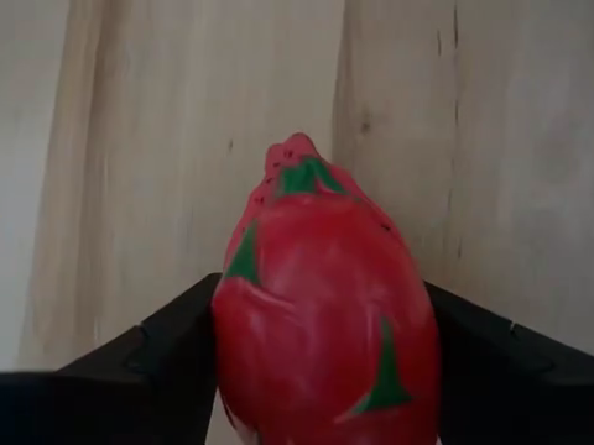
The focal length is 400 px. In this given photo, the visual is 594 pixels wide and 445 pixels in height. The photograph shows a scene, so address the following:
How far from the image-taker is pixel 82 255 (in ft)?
0.390

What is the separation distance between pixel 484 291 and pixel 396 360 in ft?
0.161

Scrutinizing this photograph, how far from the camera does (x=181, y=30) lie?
12.1 cm

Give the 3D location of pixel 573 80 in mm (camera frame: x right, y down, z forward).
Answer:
(72, -37, 108)

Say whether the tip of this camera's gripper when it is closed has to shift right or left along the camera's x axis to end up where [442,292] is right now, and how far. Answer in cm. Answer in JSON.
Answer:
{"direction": "right", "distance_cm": 2.9}

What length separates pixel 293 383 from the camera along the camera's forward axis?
0.068m

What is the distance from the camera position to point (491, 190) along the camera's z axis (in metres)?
0.108

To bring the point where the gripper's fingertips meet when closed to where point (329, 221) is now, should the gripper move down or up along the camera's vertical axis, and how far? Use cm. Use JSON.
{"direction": "up", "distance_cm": 2.0}

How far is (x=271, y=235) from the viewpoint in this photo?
7.7 cm

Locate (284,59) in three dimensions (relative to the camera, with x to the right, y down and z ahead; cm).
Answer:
(-0.4, -4.7, 11.7)

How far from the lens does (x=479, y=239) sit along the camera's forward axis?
10.7 centimetres

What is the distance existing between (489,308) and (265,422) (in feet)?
0.220

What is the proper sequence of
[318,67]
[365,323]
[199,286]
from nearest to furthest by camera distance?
[365,323]
[199,286]
[318,67]

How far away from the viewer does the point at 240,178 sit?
0.378 feet

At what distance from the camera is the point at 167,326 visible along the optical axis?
0.237 feet

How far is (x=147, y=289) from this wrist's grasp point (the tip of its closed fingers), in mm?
48

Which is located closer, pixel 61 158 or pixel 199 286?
pixel 199 286

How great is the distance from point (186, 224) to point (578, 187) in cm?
10.5

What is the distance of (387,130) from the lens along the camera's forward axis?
0.112m

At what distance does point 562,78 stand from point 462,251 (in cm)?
5.2

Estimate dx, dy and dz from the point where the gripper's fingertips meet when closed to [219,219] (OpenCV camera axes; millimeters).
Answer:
(-26, -21, 5)

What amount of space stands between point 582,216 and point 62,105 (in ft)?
0.501

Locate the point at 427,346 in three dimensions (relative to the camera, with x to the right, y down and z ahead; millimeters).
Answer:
(23, 23, 73)

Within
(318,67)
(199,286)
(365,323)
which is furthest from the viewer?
(318,67)

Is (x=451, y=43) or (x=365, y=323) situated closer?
(x=365, y=323)

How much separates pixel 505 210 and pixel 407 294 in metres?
0.051
